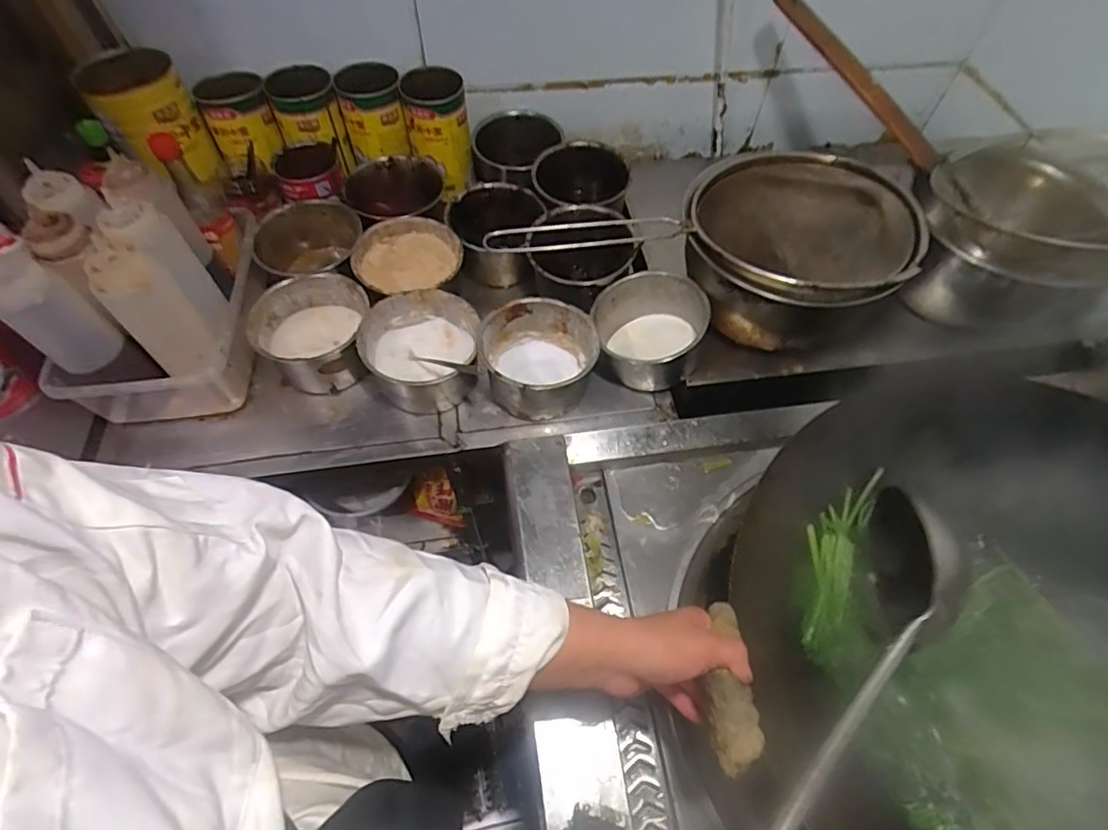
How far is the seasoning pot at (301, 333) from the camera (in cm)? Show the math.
Endpoints: (249, 312), (368, 311)
Real size: about 16.3 cm
Apparent size = sqrt((368 - 249)^2 + (312 - 311)^2) = 119 px
Focal length: about 560 px
Distance from the camera = focal length * real size / apparent size = 560 * 16.3 / 119 = 76.7 cm
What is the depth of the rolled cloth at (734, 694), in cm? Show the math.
Endpoints: (710, 606), (747, 768)
Real size: about 12.9 cm
Apparent size = sqrt((747 - 710)^2 + (768 - 606)^2) = 166 px
Distance from the camera = focal length * real size / apparent size = 560 * 12.9 / 166 = 43.5 cm
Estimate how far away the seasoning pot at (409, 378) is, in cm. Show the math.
Endpoints: (417, 291), (417, 414)
Real size: about 16.6 cm
Apparent size = 414 - 291 = 123 px
Distance from the camera = focal length * real size / apparent size = 560 * 16.6 / 123 = 75.6 cm
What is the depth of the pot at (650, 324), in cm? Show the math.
Endpoints: (589, 313), (711, 313)
Real size: about 16.8 cm
Apparent size = 711 - 589 = 122 px
Distance from the camera = focal length * real size / apparent size = 560 * 16.8 / 122 = 77.1 cm
